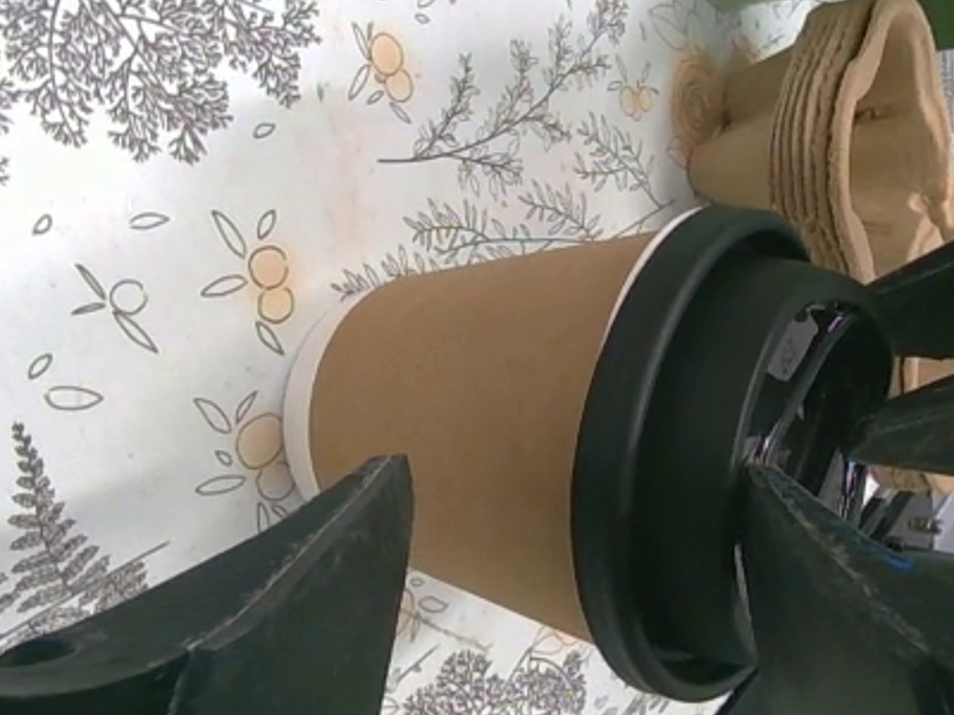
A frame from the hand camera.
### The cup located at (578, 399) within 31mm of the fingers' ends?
yes

